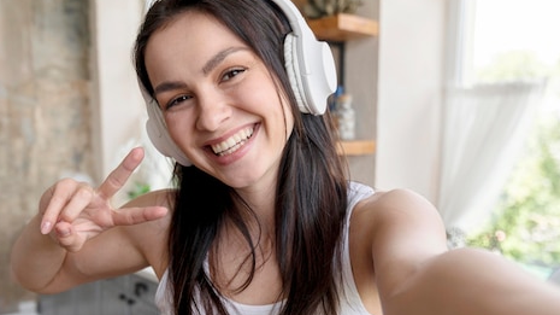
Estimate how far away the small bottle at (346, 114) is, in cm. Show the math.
Opposite edges: (343, 93), (348, 140)
Actual size ≈ 16.0 cm
Apparent size = √((348 - 343)² + (140 - 93)²) = 47 px
Focal length ≈ 470 px
Distance from the camera = focal length · actual size / apparent size = 470 · 16.0 / 47 = 160.0 cm
